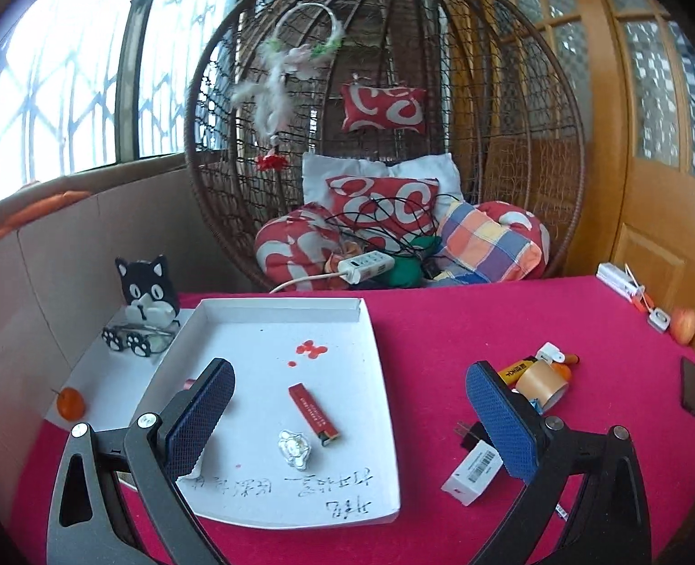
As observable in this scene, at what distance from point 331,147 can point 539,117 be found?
73.9cm

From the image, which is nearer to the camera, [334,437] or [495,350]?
[334,437]

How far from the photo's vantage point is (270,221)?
0.57 metres

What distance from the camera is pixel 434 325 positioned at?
0.41 meters

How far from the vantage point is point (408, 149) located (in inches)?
38.72

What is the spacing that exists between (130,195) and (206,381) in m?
0.57

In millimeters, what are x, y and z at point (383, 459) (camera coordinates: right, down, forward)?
(32, 158, 212)

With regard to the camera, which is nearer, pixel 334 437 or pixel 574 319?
pixel 334 437

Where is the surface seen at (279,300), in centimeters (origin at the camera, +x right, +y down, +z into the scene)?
(-10.0, 2.6, 40.1)

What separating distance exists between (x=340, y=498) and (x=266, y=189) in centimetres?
78.0

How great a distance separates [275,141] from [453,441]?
2.239ft

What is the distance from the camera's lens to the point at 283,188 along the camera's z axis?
82.9cm

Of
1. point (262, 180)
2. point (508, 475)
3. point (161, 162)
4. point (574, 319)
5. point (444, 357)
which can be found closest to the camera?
point (508, 475)

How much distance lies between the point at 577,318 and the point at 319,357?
0.47 metres

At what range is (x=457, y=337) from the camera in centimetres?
38.0

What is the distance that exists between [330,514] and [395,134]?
112.0 cm

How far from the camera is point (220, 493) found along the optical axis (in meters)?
0.17

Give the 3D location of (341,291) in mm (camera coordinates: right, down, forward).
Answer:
(-11, 16, 497)

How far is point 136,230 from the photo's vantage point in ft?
1.51

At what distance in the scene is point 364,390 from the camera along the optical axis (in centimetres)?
29.9

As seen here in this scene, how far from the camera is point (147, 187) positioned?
49.1 cm

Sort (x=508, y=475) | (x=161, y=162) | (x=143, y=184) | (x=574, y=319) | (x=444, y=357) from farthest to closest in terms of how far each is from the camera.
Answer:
(x=161, y=162) > (x=143, y=184) > (x=574, y=319) > (x=444, y=357) > (x=508, y=475)

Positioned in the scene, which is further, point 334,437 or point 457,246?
point 457,246
